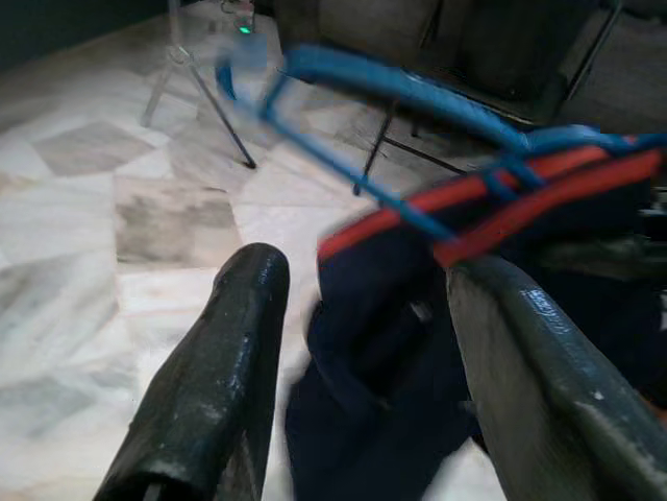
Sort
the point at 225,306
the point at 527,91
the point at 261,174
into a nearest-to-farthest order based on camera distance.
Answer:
the point at 225,306 → the point at 527,91 → the point at 261,174

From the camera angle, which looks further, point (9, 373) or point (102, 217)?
point (102, 217)

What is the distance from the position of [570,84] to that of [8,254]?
1392 mm

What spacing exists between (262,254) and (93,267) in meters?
1.05

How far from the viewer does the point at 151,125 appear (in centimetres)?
137.0

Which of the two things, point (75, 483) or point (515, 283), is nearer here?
point (515, 283)

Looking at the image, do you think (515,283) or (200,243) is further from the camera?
(200,243)

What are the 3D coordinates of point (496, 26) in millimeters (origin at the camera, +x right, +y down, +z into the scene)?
(345, -482, 894)

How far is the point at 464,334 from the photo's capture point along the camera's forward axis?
0.302ft

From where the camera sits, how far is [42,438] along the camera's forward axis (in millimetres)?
752

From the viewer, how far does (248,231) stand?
1116 millimetres

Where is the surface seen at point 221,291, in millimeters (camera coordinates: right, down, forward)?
(-21, 7, 76)

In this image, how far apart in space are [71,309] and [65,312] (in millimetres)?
13

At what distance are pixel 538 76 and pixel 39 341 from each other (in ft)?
3.95

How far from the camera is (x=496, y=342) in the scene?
0.244 feet

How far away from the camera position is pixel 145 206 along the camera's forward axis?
3.723 feet

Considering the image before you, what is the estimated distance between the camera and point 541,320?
0.07 meters

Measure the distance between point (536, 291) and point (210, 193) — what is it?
119.8cm

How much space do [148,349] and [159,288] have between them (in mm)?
152

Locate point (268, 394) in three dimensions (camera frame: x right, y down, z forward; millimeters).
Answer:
(-11, 24, 70)

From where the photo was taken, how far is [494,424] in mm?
75

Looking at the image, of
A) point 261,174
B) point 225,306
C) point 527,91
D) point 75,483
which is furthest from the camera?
point 261,174

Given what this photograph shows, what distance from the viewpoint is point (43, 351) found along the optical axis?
2.795ft
